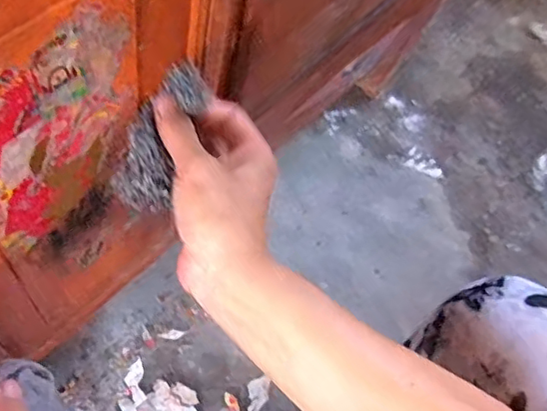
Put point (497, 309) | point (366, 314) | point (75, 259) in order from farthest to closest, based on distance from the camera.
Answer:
point (366, 314)
point (75, 259)
point (497, 309)

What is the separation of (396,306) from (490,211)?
0.761 feet

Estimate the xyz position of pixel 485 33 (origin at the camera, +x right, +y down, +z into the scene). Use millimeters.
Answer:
(384, -313, 1162)

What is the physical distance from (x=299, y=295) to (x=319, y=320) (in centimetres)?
1.9

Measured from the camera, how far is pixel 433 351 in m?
0.464

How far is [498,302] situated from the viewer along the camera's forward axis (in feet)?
1.443

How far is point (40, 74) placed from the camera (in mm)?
280

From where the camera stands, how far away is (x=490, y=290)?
454mm

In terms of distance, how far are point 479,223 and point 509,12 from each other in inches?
17.91

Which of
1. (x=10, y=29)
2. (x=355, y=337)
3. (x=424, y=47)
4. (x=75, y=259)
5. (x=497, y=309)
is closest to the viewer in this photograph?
(x=10, y=29)

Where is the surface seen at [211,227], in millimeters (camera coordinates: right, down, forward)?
(-37, 13, 341)

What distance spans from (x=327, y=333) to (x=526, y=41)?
0.996 metres

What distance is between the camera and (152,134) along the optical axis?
1.241 ft

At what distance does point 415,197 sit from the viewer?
0.990 metres

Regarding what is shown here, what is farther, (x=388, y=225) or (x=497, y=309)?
(x=388, y=225)

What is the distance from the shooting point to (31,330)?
51.4 cm

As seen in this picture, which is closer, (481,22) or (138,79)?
(138,79)

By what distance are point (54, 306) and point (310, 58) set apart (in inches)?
14.96

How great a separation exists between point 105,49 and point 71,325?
36.6 centimetres

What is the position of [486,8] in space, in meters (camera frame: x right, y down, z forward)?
(0.390, -0.363, 1.179)

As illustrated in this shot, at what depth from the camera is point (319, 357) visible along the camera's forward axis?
13.72 inches

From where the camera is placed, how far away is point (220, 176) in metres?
0.354

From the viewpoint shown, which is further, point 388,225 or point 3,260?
point 388,225
